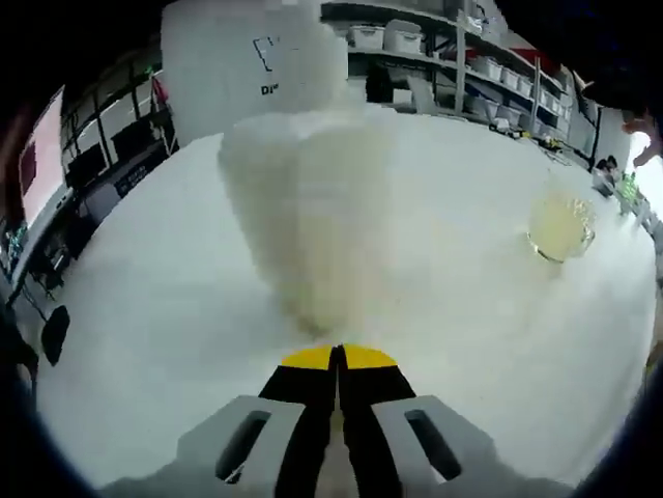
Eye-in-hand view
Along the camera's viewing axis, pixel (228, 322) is 0.147 meters out.
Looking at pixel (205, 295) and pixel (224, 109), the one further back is pixel (224, 109).
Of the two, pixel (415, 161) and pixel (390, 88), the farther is pixel (390, 88).
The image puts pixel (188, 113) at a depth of 1.749 meters.
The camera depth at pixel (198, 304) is 0.159 meters.
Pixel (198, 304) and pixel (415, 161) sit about 0.331 meters from each other.
